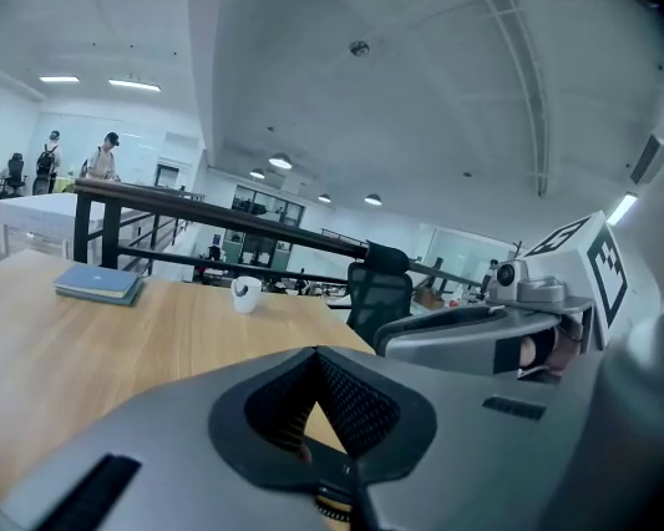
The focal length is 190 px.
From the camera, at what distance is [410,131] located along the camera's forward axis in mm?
2873

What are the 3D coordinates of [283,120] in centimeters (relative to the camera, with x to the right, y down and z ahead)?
(-94.2, -302.7, 321.1)

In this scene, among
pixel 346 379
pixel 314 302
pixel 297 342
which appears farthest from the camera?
pixel 314 302

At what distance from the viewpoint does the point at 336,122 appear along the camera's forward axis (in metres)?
3.094

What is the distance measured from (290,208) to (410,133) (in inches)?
185.25

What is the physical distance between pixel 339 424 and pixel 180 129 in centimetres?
539.0

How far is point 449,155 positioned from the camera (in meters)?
3.111

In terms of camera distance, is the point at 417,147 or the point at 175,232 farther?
the point at 417,147

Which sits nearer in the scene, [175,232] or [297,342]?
[297,342]

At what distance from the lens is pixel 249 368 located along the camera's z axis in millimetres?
80

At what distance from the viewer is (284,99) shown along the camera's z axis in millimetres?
2575

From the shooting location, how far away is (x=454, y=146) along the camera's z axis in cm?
283.8

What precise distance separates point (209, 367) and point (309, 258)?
6.333 m

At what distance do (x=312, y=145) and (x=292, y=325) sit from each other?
467.7 cm

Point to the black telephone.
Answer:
(345, 507)

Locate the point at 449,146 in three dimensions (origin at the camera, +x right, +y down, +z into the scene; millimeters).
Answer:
(2226, -2159, 2884)

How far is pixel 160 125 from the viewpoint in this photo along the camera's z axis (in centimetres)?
250.5

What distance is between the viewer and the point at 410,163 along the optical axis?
3844 mm
